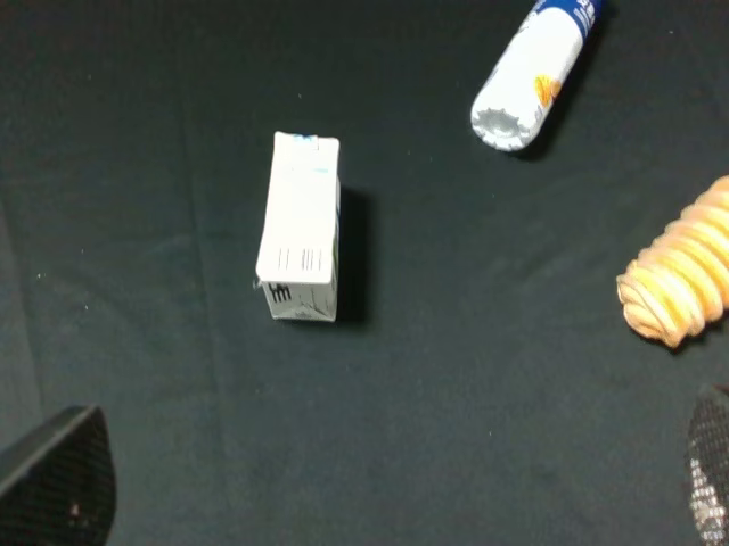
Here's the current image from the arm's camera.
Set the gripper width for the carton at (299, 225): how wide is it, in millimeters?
My estimate is 43 millimeters.
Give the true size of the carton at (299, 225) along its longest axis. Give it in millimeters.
Probably 117 millimeters.
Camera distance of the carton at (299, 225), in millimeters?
Roughly 406 millimeters from the viewpoint.
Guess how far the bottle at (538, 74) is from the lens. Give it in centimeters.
Roughly 48.6 centimeters from the viewpoint.
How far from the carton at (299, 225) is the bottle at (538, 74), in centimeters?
Roughly 21.0 centimeters.
